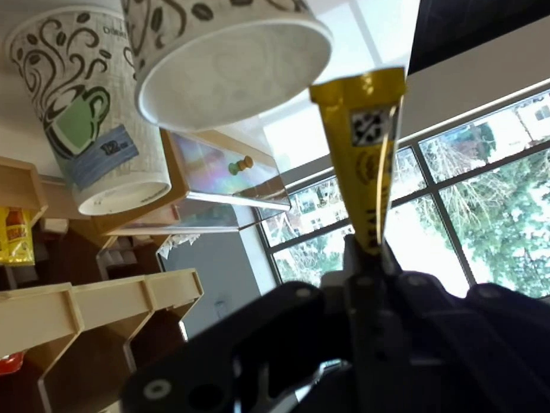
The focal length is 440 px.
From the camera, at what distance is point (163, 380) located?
86 millimetres

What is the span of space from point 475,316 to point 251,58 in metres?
0.14

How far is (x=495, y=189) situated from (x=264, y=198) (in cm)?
262.5

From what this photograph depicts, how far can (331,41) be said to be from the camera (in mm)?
176

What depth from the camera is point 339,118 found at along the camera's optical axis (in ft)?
0.39

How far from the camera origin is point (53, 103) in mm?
250

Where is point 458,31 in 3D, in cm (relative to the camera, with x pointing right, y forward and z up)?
(112.5, 266.3, 107.1)

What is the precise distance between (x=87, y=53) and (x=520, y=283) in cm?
302.6

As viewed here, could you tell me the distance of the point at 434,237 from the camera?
285.3cm

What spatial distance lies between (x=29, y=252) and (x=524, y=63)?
2.95 metres

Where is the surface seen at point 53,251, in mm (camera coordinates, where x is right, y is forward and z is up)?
(-275, 547, -56)

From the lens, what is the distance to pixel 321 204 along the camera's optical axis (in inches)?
117.75

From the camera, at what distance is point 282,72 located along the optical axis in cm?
20.5

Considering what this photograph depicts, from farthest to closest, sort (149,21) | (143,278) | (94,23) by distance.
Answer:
(143,278) > (94,23) > (149,21)

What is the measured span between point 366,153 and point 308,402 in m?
0.07

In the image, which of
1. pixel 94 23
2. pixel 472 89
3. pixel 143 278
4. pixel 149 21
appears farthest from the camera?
pixel 472 89

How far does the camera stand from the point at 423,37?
2597 mm

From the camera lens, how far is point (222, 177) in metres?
0.48

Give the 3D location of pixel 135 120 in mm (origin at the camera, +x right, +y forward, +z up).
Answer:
(-83, 260, 51)

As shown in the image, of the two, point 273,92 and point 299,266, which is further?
point 299,266

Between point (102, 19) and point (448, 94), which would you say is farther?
point (448, 94)

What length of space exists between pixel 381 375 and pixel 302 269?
116.80 inches

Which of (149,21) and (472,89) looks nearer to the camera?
(149,21)
